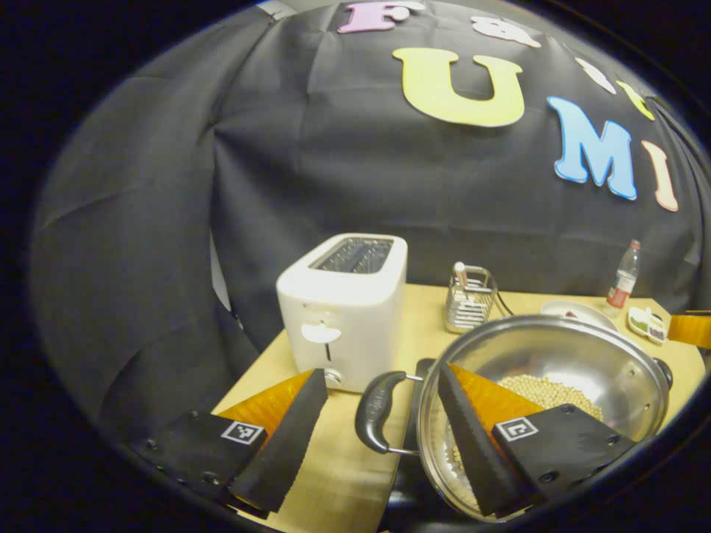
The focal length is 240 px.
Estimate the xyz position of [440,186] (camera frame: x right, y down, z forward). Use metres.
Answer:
(0.187, -0.205, 0.481)

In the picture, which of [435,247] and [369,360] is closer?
[369,360]

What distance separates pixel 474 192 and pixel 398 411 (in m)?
0.509

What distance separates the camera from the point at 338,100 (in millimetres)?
436

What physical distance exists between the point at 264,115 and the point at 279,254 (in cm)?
42.9

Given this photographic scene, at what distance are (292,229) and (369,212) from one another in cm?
19.8

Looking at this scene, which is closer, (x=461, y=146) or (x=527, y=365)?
(x=527, y=365)

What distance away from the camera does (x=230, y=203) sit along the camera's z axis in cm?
54.3

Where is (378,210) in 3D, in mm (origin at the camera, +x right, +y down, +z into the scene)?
(52, -145, 525)

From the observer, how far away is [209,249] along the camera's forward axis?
0.530 metres

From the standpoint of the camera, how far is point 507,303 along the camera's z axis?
0.466 meters

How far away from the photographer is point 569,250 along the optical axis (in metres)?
0.433

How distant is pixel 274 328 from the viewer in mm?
694

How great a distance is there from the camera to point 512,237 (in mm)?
479

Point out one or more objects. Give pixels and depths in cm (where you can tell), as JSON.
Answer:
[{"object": "steel pot", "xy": [569, 355], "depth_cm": 19.0}, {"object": "black induction cooktop", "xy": [412, 431]}]

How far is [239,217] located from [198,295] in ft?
0.827

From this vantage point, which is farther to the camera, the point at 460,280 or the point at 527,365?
the point at 460,280

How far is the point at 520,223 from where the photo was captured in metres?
0.462
